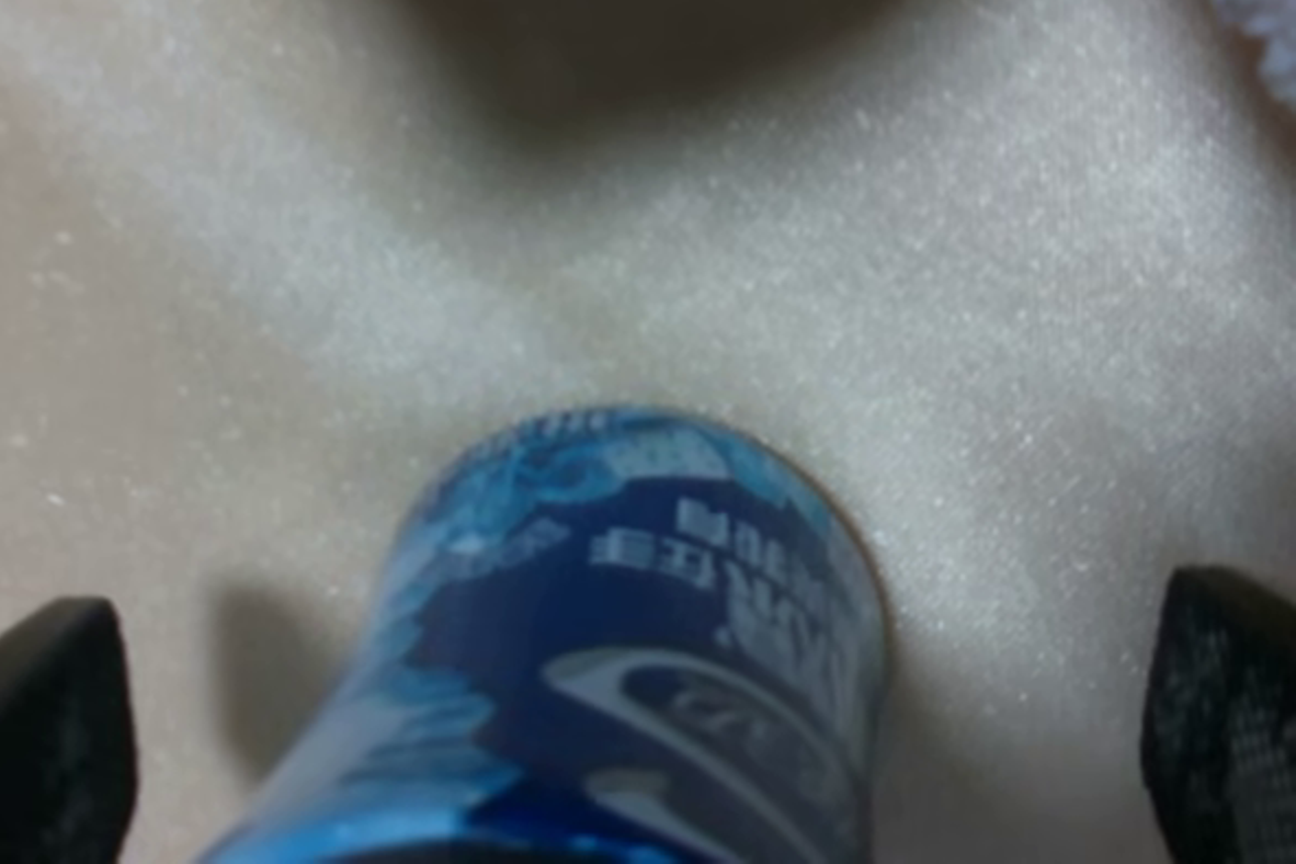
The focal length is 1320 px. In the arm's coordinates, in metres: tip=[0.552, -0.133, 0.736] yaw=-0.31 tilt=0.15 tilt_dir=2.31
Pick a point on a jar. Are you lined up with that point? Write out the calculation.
Jar: pixel (639, 691)
Going straight down, the gripper lands at: (651, 618)
Error right in the picture ≈ 0.002 m
Error up in the picture ≈ 0.017 m (measured in the arm's xy plane; from this camera angle, the point appears below the landing spot)
Picture right, in the arm's axes = (cos(yaw), sin(yaw)) = (cos(-0.31), sin(-0.31)) = (0.952, -0.305)
Picture up, in the arm's axes = (-sin(yaw), cos(yaw)) = (0.305, 0.952)
Move = error right × picture right + error up × picture up = 0.002 × (0.952, -0.305) + 0.017 × (0.305, 0.952) = (0.007, 0.016) m
New position = tip + move = (0.552, -0.133) + (0.007, 0.016) = (0.559, -0.117) m
Distance to move = √(0.007² + 0.016²) = 0.017 m
Lined up (within 0.02 m)? 0.017 < 0.02, so yes
